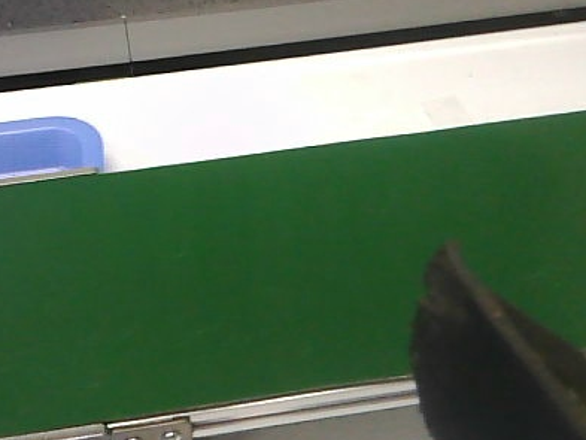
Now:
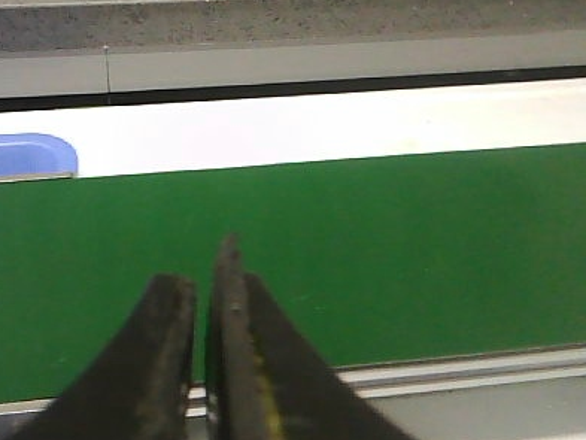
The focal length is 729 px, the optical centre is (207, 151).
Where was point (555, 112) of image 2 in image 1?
out of view
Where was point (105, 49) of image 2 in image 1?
[123, 19]
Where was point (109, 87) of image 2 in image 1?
[130, 56]
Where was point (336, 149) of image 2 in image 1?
[373, 113]
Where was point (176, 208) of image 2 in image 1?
[207, 202]
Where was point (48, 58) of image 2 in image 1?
[64, 32]
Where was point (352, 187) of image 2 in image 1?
[394, 168]
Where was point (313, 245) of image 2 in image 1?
[355, 238]
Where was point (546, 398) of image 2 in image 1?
out of view
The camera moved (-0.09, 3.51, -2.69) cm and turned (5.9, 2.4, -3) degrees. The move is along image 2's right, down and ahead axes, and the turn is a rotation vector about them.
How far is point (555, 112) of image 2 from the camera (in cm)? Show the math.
Match in image 1: out of view, so can't triangulate
Estimated depth ≈ 60.9 cm
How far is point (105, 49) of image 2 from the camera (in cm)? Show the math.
Match in image 1: (123, 19)
Lens distortion: small
With the camera's turn undone = (123, 19) rotated by (-5.9, -2.4, 3) degrees = (98, 90)
Parallax in y = 90 - 49 = 41 px
Pixels from centre = 90 - 151 = -61 px
Depth = (focal length * move down - pixels from centre * move ahead) / parallax = (729 * 3.51 - (-61) * (-2.69)) / 41 = (2558.79 - 164.09) / 41 = 2394.7 / 41 = 58.4 cm
